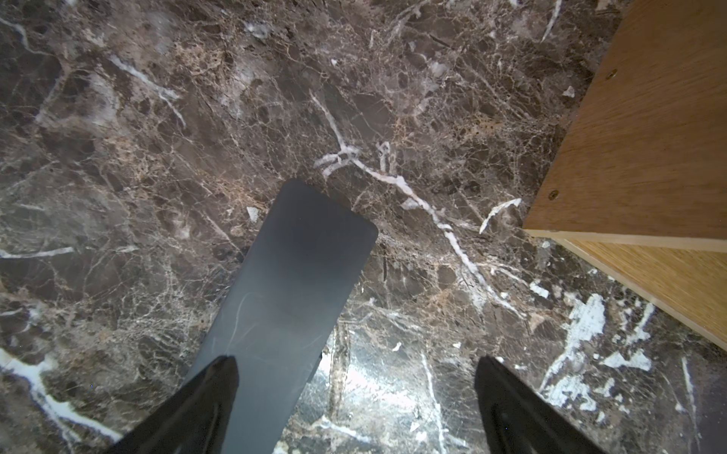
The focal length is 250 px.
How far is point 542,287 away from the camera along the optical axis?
0.205 m

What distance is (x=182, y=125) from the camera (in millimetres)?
173

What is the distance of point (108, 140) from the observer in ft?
0.551

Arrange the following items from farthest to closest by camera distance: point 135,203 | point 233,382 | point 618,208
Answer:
point 135,203 → point 618,208 → point 233,382

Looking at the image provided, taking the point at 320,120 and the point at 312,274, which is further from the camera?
the point at 320,120

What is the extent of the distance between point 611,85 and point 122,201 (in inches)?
13.87

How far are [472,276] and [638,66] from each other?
0.569ft

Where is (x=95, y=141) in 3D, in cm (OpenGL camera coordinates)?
(-17.1, 5.2, -16.7)

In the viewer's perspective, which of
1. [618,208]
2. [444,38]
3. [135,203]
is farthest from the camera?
[444,38]

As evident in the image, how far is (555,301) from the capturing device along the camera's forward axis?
207mm

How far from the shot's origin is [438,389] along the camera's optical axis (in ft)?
0.649

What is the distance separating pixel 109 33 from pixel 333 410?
0.287m

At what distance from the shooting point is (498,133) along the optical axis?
0.198m

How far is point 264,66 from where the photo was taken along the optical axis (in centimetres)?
17.7

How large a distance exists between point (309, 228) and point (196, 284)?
0.092 meters

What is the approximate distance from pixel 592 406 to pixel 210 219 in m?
0.335

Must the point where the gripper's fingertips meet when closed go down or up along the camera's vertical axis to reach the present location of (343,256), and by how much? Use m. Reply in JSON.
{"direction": "up", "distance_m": 0.033}

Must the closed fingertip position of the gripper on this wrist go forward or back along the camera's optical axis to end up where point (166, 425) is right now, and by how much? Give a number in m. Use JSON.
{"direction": "back", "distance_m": 0.032}

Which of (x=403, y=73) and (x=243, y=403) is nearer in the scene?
(x=243, y=403)

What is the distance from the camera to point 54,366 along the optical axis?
16.8cm

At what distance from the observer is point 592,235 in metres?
0.150

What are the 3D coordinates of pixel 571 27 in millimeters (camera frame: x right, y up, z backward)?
(171, 148, -201)

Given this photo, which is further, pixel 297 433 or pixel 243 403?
pixel 297 433

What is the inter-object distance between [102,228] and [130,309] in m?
0.054

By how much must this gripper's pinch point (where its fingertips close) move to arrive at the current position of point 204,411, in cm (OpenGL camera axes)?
(-4.6, -0.2, 1.8)

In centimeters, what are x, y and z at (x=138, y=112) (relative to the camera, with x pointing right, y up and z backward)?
(-14.5, 7.1, -16.9)

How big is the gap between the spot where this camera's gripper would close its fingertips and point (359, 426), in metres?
0.133
